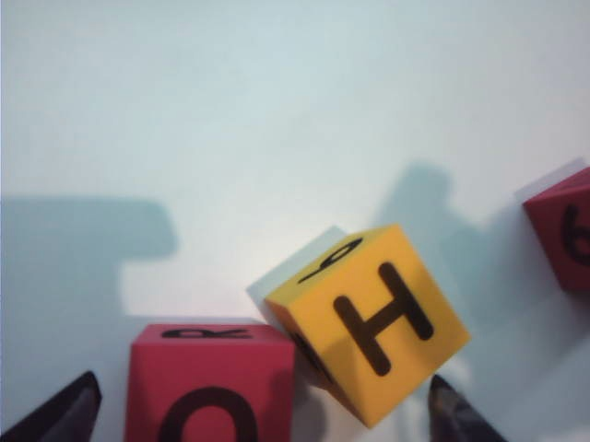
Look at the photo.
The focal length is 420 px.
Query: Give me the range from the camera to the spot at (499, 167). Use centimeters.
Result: 21.4cm
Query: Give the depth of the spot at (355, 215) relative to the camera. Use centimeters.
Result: 19.4cm
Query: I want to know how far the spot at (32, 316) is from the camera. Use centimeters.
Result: 16.0cm
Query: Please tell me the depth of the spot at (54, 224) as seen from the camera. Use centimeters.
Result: 16.4cm
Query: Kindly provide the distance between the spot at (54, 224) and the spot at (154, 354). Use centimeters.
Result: 7.9cm
